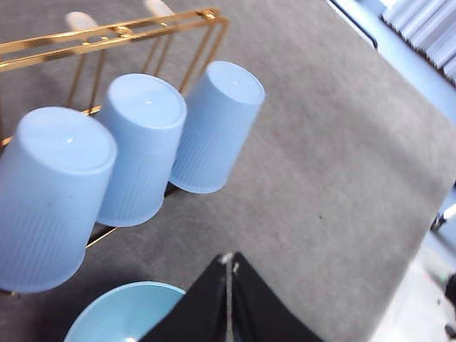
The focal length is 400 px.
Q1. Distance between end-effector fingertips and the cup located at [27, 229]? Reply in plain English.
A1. Distance is 17.3 centimeters.

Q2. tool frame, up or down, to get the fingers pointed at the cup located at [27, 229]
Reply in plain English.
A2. Shift down.

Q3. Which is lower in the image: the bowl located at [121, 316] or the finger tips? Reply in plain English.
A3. In the image, the bowl located at [121, 316] appears lower than the finger tips.

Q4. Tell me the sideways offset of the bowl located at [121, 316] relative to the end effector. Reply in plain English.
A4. Roughly 8.4 centimeters to the left.

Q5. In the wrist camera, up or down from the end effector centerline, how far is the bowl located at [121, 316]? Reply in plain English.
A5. Roughly 14.2 centimeters down.

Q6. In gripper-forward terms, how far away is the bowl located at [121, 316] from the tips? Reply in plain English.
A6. Approx. 14.5 centimeters.

